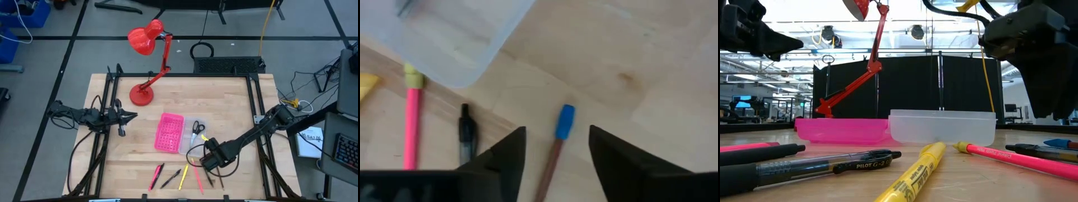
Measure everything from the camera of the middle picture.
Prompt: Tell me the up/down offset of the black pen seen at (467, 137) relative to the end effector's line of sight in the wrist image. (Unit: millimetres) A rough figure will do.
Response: down by 19

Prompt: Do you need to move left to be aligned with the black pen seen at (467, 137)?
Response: yep

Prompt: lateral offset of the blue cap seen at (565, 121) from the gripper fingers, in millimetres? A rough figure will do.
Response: right by 9

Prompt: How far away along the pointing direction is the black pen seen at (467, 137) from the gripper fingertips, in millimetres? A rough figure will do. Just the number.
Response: 25

